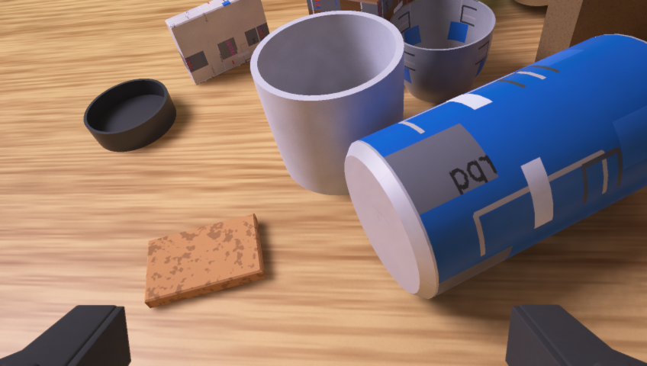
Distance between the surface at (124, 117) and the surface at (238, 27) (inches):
4
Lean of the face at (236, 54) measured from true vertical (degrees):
0
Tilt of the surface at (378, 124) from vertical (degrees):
2
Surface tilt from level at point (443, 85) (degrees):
76
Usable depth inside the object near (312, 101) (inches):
2
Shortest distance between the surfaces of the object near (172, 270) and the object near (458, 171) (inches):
2
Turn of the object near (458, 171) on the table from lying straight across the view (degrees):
25
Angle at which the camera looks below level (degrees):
48
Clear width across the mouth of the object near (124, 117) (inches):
2
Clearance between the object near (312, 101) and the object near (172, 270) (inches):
1
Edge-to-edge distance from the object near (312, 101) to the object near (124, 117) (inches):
3
